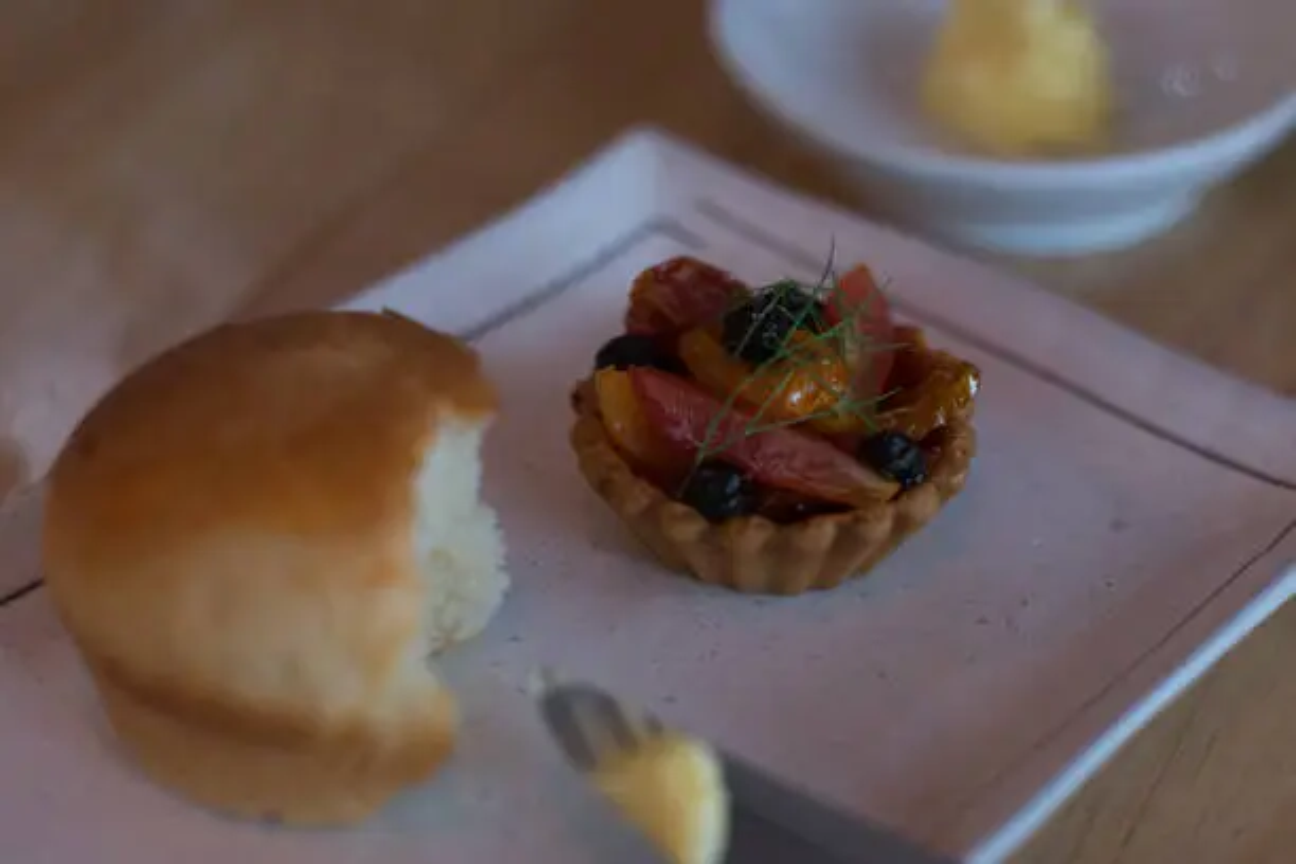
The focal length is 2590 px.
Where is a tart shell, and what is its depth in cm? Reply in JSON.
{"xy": [765, 536], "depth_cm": 43.6}
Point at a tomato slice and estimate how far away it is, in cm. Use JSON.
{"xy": [754, 447], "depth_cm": 43.8}
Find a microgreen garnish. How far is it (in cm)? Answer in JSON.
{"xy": [799, 358], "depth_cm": 44.2}
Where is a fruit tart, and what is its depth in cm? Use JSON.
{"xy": [771, 428], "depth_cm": 43.7}
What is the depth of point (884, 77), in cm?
56.5
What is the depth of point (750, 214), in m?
0.516
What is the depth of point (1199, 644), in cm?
41.9
